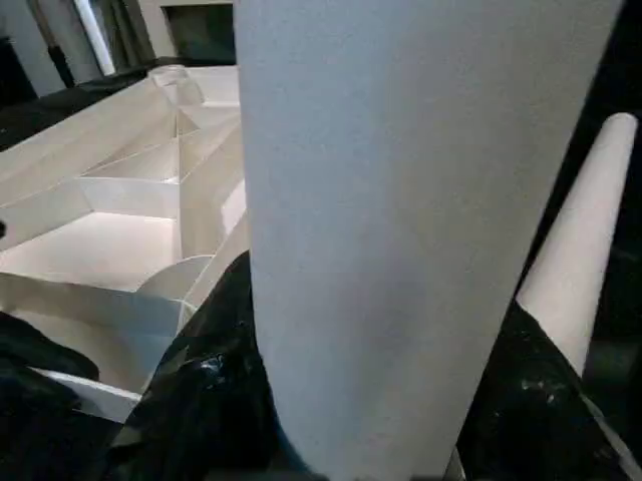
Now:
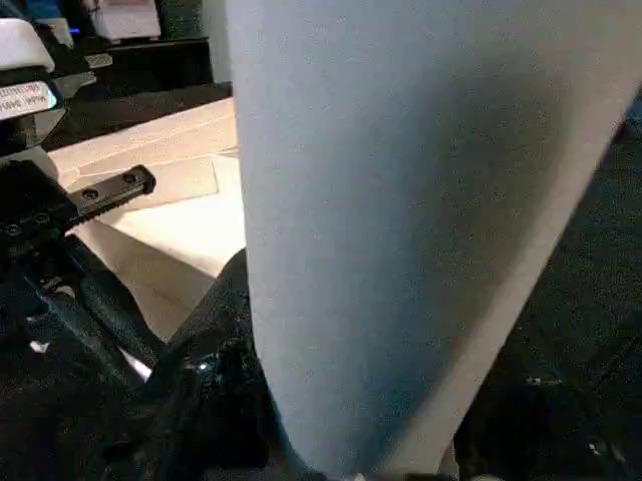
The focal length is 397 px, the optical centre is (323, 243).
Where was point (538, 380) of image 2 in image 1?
on the gripper
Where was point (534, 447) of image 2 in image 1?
on the gripper
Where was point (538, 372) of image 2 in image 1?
on the gripper
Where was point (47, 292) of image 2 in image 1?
out of view
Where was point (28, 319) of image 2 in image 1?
out of view
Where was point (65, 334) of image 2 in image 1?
out of view
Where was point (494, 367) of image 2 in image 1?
on the gripper
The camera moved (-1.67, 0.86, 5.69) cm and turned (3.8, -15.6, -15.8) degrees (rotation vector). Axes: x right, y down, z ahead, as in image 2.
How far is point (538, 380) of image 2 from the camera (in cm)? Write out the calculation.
Same point in image 1: it moves with the camera, so can't triangulate
Estimated depth ≈ 6.4 cm
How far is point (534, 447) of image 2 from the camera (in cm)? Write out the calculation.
Same point in image 1: it moves with the camera, so can't triangulate
Estimated depth ≈ 6.4 cm
